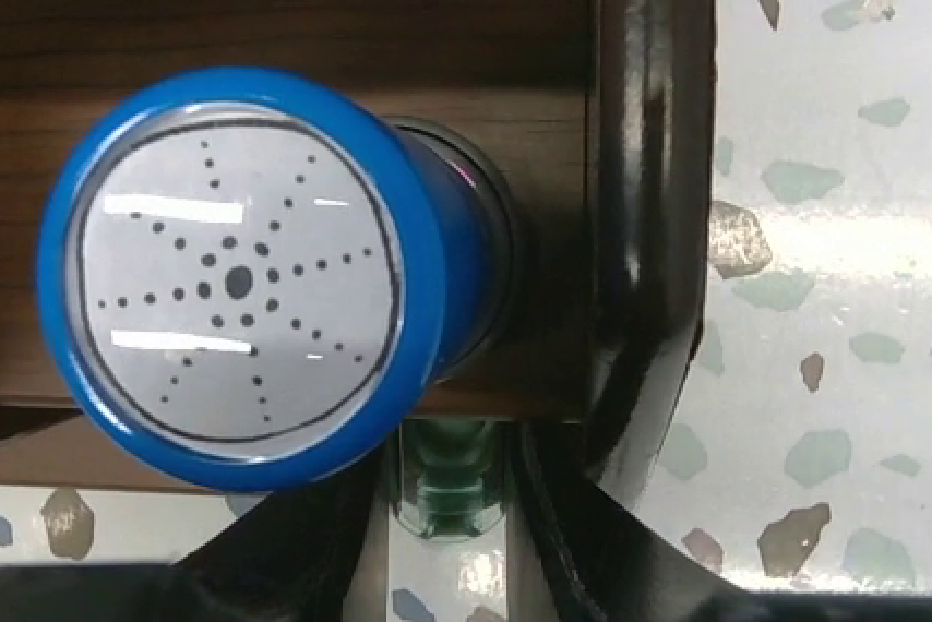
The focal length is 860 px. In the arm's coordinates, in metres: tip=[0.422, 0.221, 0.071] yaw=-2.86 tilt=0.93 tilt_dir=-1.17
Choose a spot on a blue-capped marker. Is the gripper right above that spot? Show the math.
Blue-capped marker: pixel (239, 278)
Going straight down, the gripper lands at: (447, 426)
Offset right in the image ≈ 0.003 m
Offset up in the image ≈ 0.017 m
Image right, in the arm's axes = (cos(yaw), sin(yaw)) = (cos(-2.86), sin(-2.86)) = (-0.961, -0.278)
Image up, in the arm's axes = (-sin(yaw), cos(yaw)) = (0.278, -0.961)
Move = offset right · image right + offset up · image up = 0.003 · (-0.961, -0.278) + 0.017 · (0.278, -0.961) = (0.002, -0.017) m
Target = tip + move = (0.422, 0.221) + (0.002, -0.017) = (0.424, 0.204) m
Distance to move = √(0.002² + (-0.017)²) = 0.017 m
Lined up (within 0.02 m)? 0.017 < 0.02, so yes
